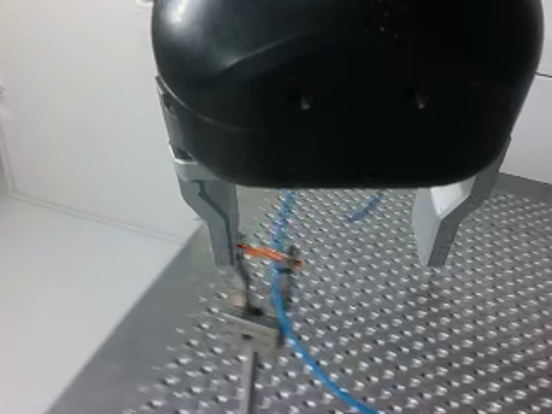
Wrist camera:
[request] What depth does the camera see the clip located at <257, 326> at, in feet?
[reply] 0.9
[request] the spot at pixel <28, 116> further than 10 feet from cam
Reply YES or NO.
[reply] NO
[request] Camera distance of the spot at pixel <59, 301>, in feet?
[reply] 4.6
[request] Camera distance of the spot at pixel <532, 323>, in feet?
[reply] 1.5
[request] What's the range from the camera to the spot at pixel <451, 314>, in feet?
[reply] 1.5
